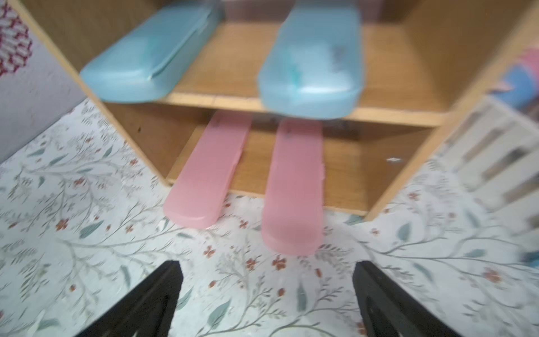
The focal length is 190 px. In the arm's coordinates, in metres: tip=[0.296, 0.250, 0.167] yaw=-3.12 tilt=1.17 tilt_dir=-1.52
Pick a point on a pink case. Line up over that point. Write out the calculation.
Pink case: at (193, 202)
Where the gripper would land: (276, 310)
Error right in the picture ≈ -0.111 m
Error up in the picture ≈ 0.110 m
Picture right, in the arm's axes = (cos(yaw), sin(yaw)) = (cos(-3.12), sin(-3.12)) = (-1.000, -0.022)
Picture up, in the arm's axes = (-sin(yaw), cos(yaw)) = (0.022, -1.000)
Move = error right · picture right + error up · picture up = -0.111 · (-1.000, -0.022) + 0.110 · (0.022, -1.000) = (0.113, -0.108) m
Goal = tip + move = (0.296, 0.250) + (0.113, -0.108) = (0.409, 0.142) m
Length of the move = √(0.113² + (-0.108)²) = 0.156 m
Lined up before moving (within 0.02 m)? 0.156 ≥ 0.02, so no
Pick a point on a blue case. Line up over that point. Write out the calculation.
Blue case: at (311, 75)
Where the gripper would land: (276, 310)
Error right in the picture ≈ 0.032 m
Error up in the picture ≈ 0.107 m
Picture right, in the arm's axes = (cos(yaw), sin(yaw)) = (cos(-3.12), sin(-3.12)) = (-1.000, -0.022)
Picture up, in the arm's axes = (-sin(yaw), cos(yaw)) = (0.022, -1.000)
Move = error right · picture right + error up · picture up = 0.032 · (-1.000, -0.022) + 0.107 · (0.022, -1.000) = (-0.030, -0.108) m
Goal = tip + move = (0.296, 0.250) + (-0.030, -0.108) = (0.266, 0.142) m
Length of the move = √((-0.030)² + (-0.108)²) = 0.112 m
Lined up before moving (within 0.02 m)? 0.112 ≥ 0.02, so no
